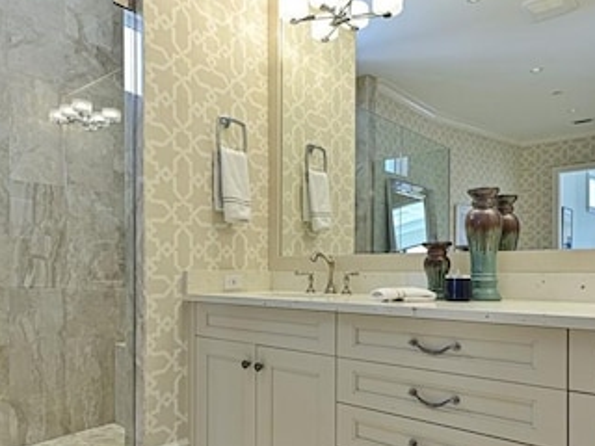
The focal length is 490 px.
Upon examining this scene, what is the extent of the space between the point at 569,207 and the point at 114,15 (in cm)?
202

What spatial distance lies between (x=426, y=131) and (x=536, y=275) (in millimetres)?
730

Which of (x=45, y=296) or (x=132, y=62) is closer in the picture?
(x=132, y=62)

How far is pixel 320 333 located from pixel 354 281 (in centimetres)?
61

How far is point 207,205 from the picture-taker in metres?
2.22

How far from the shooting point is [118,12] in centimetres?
219

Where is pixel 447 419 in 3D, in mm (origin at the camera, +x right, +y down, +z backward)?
(401, 532, -1270)

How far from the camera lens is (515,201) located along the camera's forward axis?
1.79 m

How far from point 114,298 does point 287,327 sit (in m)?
0.95

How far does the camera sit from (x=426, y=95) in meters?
2.10

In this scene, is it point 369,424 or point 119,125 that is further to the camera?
point 119,125

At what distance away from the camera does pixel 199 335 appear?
201cm

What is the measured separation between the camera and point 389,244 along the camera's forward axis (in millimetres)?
2120

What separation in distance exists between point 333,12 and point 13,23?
1646 millimetres

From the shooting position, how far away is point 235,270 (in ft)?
7.53

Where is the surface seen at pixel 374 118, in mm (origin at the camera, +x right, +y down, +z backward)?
(340, -453, -2246)

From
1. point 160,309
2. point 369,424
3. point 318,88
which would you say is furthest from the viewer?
point 318,88

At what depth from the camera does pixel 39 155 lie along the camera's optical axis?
265 centimetres

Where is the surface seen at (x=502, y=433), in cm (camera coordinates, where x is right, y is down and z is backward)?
(51, 53, -117)

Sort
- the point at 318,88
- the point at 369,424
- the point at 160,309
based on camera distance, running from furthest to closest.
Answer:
the point at 318,88 > the point at 160,309 > the point at 369,424

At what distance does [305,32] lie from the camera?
250 cm

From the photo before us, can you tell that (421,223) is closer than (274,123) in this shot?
Yes

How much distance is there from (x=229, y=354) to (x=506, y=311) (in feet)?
3.56
